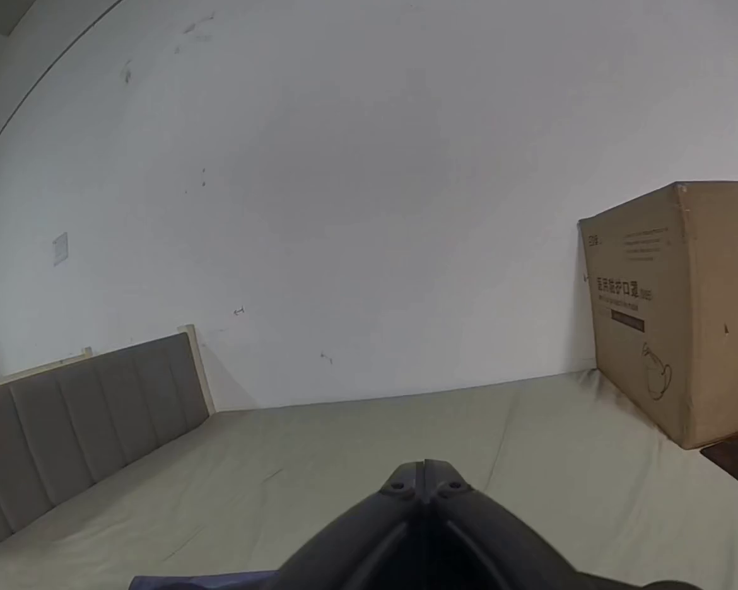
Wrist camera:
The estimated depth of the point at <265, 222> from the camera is fifty-one inches.
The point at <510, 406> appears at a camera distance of thirty-five inches.
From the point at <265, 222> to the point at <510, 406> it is forty-one inches.
